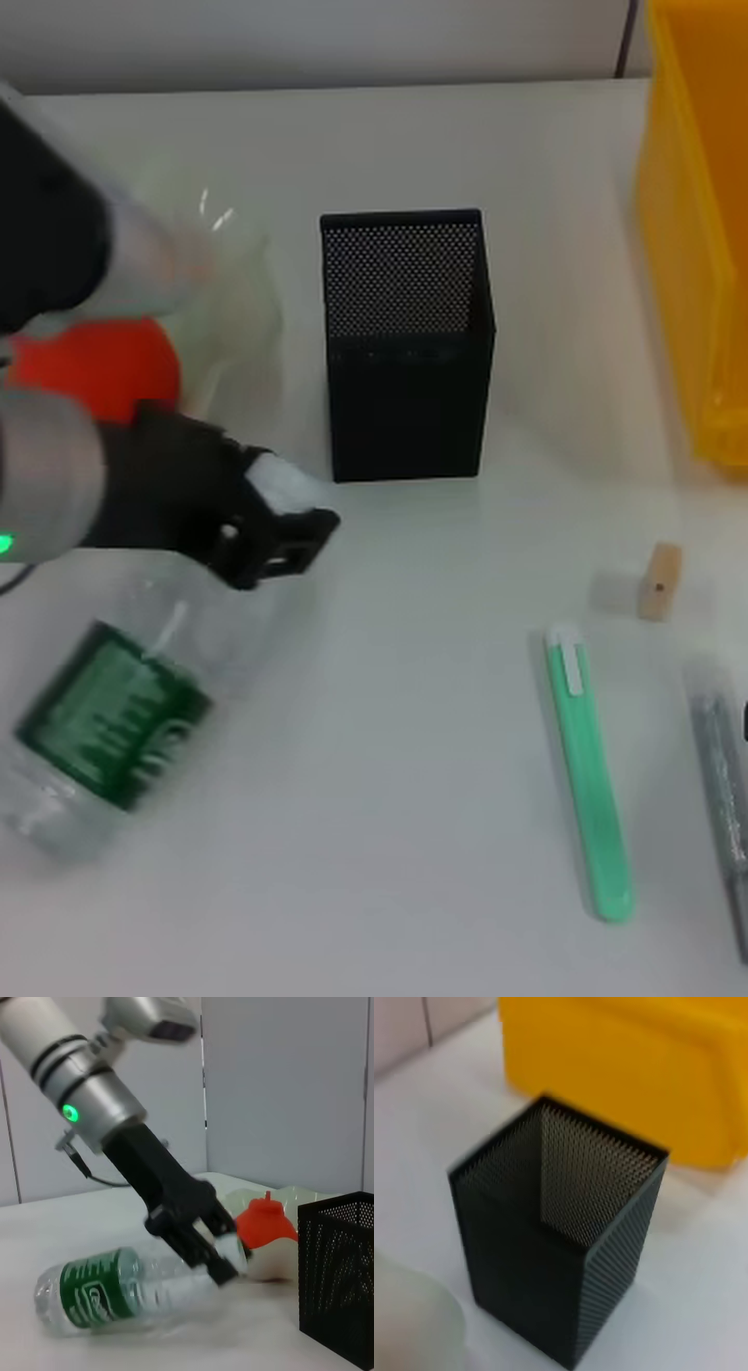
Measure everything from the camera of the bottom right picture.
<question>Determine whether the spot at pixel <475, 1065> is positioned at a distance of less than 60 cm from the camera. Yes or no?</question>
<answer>yes</answer>
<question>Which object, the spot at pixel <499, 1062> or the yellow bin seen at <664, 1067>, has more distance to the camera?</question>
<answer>Farther: the spot at pixel <499, 1062></answer>
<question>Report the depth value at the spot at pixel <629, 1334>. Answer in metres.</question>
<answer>Approximately 0.277 m.</answer>
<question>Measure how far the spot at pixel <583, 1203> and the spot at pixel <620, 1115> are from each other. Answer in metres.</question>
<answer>roughly 0.113 m</answer>
